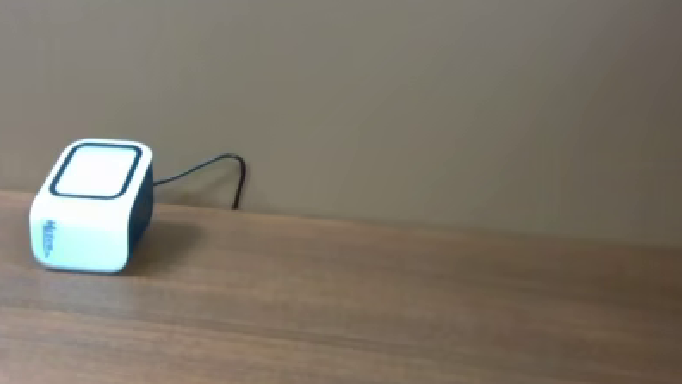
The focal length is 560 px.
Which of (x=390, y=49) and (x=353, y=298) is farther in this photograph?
(x=390, y=49)

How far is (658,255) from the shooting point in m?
0.60

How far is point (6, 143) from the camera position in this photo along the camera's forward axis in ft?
2.05

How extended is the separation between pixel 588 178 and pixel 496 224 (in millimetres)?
102

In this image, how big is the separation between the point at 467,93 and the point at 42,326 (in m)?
0.44

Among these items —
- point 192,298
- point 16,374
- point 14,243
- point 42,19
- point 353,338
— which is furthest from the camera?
point 42,19

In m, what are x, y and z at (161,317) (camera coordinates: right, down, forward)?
(-0.143, 0.100, 0.426)

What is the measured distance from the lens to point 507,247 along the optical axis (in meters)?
0.60

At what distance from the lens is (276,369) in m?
0.38

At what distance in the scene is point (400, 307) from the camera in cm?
47.1

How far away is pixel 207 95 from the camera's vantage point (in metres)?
0.59

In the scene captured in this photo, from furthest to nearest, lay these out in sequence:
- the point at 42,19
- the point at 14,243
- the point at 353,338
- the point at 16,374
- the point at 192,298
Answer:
1. the point at 42,19
2. the point at 14,243
3. the point at 192,298
4. the point at 353,338
5. the point at 16,374

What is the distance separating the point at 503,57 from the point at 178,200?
14.95 inches

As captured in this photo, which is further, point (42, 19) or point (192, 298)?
point (42, 19)

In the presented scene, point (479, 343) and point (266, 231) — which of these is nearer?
point (479, 343)

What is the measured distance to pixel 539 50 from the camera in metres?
0.56

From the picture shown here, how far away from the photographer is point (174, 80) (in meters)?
0.59

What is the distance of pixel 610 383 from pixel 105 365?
0.35m

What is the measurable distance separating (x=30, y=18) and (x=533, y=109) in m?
0.53

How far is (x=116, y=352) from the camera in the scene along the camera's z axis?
0.38m

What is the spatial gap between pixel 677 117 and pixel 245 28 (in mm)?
434

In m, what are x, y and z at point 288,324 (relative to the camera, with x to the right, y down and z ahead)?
(-0.042, 0.105, 0.432)

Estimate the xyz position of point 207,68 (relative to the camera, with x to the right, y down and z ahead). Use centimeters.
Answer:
(-14.0, -12.8, 58.2)
